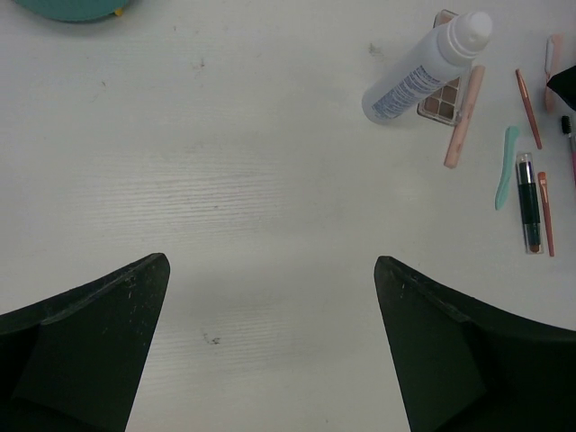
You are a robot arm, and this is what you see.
If the white bottle located at (423, 68) were pushed to the right in the image, would it end up nearer the photo's centre?
A: yes
B: no
Answer: B
Scanning the image left to right, which of the white bottle located at (423, 68) or the black stick located at (529, 202) would the arm reach last?
A: the white bottle
B: the black stick
Answer: B
Applying a synthetic depth-of-field filter focused right near the lens, which would lose more detail, the black stick located at (529, 202) or the white bottle located at (423, 68)?
A: the white bottle
B: the black stick
Answer: B
